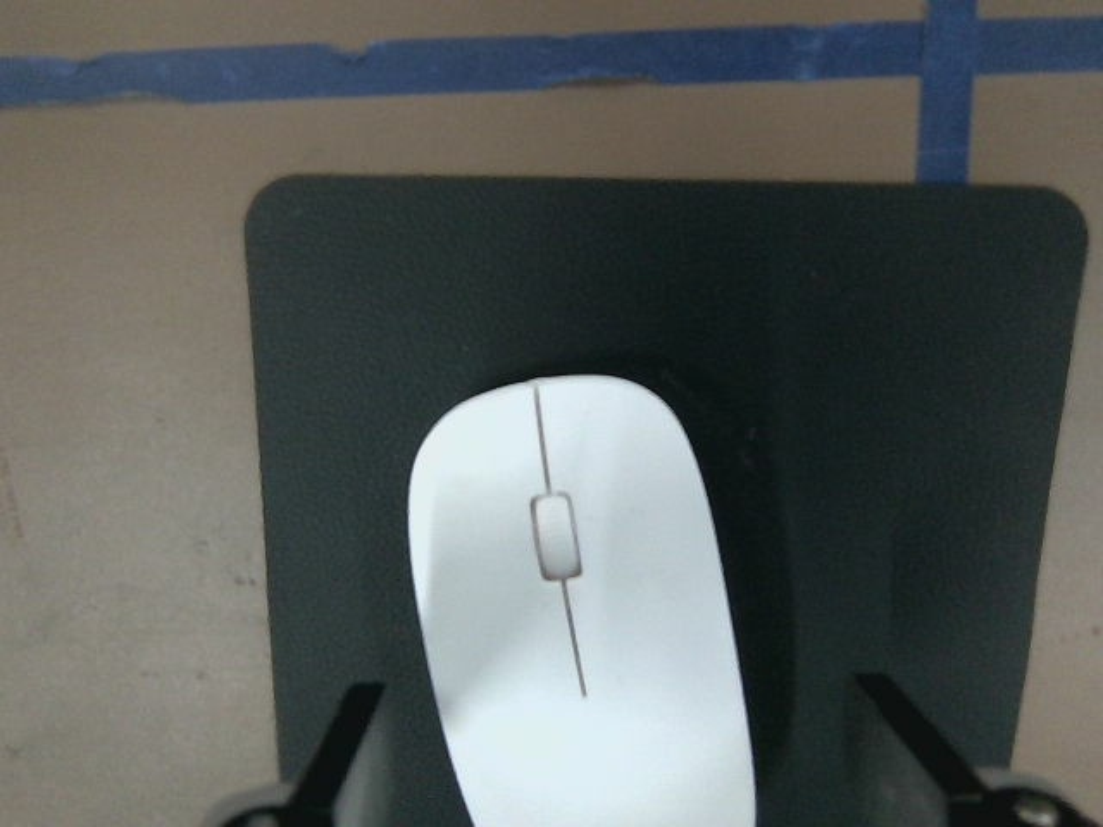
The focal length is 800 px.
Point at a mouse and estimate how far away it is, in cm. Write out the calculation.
Position in the image: (573, 595)
Edge pixels: (422, 636), (724, 589)
Apparent size = sqrt((724 - 422)**2 + (636 - 589)**2) = 306 px
Actual size ~ 5.7 cm
Distance from the camera = focal length * actual size / apparent size = 800 * 5.7 / 306 = 14.9 cm
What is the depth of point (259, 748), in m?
0.18
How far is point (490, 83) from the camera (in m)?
0.15
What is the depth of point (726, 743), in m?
0.15
